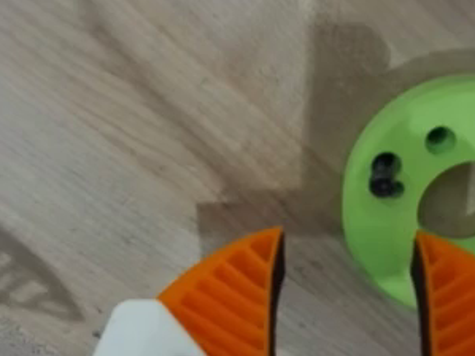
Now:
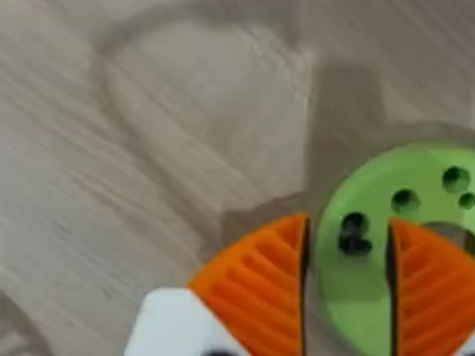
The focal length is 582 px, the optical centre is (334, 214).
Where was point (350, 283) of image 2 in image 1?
[380, 230]
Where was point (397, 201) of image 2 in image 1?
[432, 138]
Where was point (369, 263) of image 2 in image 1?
[400, 206]
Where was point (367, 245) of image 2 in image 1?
[399, 187]
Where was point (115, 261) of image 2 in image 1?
[132, 206]
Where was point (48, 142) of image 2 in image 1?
[53, 80]
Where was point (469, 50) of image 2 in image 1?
out of view
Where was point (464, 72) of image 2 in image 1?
out of view
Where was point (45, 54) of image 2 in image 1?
out of view
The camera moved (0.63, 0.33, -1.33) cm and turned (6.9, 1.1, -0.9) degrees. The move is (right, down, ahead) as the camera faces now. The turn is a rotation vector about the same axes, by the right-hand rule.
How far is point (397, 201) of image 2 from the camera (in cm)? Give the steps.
Match in image 1: (432, 138)
Lens distortion: small
Corrected for the turn = (432, 138) rotated by (-6.9, -1.1, 0.9) degrees = (420, 210)
Disparity in x = 420 - 397 = 23 px
Pixels from centre = 420 - 334 = 86 px
Depth = (focal length × move right - pixels from centre × move ahead) / disparity = (582 × 0.63 - 86 × (-1.33)) / 23 = (366.66 - (-114.38)) / 23 = 481.04 / 23 = 20.9 cm
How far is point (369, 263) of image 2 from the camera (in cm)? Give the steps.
Match in image 1: (400, 206)
Lens distortion: small
Corrected for the turn = (400, 206) rotated by (-6.9, -1.1, 0.9) degrees = (389, 277)
Disparity in x = 389 - 369 = 20 px
Pixels from centre = 389 - 334 = 55 px
Depth = (focal length × move right - pixels from centre × move ahead) / disparity = (582 × 0.63 - 55 × (-1.33)) / 20 = (366.66 - (-73.15)) / 20 = 439.81 / 20 = 22.0 cm
